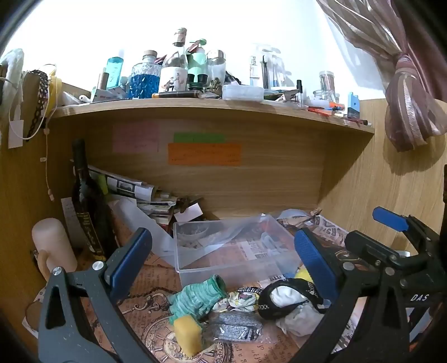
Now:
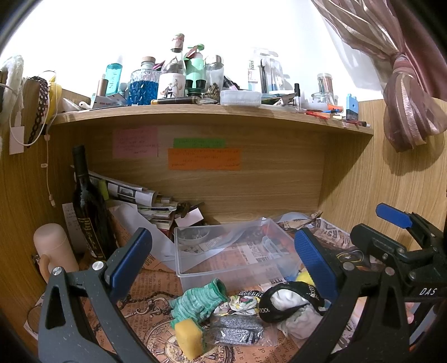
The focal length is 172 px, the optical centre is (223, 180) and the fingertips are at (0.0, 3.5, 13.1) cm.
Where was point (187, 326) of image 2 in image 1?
[186, 322]
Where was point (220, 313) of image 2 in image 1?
[219, 309]
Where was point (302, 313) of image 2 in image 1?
[301, 311]
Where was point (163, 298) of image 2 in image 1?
[161, 294]
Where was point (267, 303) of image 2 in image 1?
[266, 300]
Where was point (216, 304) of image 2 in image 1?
[215, 300]
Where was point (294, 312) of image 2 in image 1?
[293, 309]
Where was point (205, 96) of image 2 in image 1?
[207, 90]
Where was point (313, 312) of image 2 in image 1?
[312, 309]
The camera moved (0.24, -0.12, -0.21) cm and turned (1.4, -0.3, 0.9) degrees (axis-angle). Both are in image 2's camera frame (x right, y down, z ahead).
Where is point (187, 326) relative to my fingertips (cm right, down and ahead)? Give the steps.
In image 1: (186, 322)
Lens distortion: too large to triangulate
Depth by eye ≈ 15.2 cm
Right of the camera ≈ -4.5 cm
Down from the camera ≈ 18.0 cm
Offset = (right, down, depth) - fingertips = (-4.5, 18.0, 15.2) - (0.0, 3.5, 13.1) = (-4.5, 14.5, 2.1) cm
Would the fingertips close on that exact spot? no
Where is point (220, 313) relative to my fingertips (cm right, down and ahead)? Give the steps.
In image 1: (219, 309)
Lens distortion: too large to triangulate
Depth by eye ≈ 22.1 cm
Right of the camera ≈ -0.6 cm
Down from the camera ≈ 21.7 cm
Offset = (right, down, depth) - fingertips = (-0.6, 21.7, 22.1) - (0.0, 3.5, 13.1) = (-0.6, 18.2, 9.0) cm
Would the fingertips close on that exact spot? no
